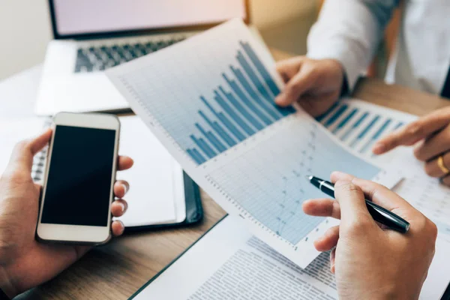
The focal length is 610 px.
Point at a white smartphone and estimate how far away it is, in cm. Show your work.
Pixel: (79, 178)
Edge pixels: (70, 243), (90, 114)
Size in the image = √((90 − 70)² + (243 − 114)²) = 131 px
Actual size ≈ 13.7 cm
Distance from the camera = focal length × actual size ÷ size in the image = 610 × 13.7 ÷ 131 = 63.8 cm
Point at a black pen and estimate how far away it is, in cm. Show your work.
Pixel: (370, 205)
Edge pixels: (306, 176), (408, 229)
Size in the image = √((408 − 306)² + (229 − 176)²) = 115 px
Actual size ≈ 10.9 cm
Distance from the camera = focal length × actual size ÷ size in the image = 610 × 10.9 ÷ 115 = 57.8 cm
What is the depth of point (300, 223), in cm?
64.9
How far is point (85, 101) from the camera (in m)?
0.843
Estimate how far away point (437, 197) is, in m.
0.692
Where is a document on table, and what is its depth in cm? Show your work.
Pixel: (239, 134)
Edge pixels: (158, 51), (329, 224)
Size in the image = √((329 − 158)² + (224 − 51)²) = 243 px
Actual size ≈ 28.2 cm
Distance from the camera = focal length × actual size ÷ size in the image = 610 × 28.2 ÷ 243 = 70.8 cm
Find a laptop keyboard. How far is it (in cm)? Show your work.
Pixel: (115, 55)
Edge pixels: (76, 63), (184, 39)
Size in the image = √((184 − 76)² + (63 − 39)²) = 111 px
Actual size ≈ 16.8 cm
Distance from the camera = focal length × actual size ÷ size in the image = 610 × 16.8 ÷ 111 = 92.3 cm
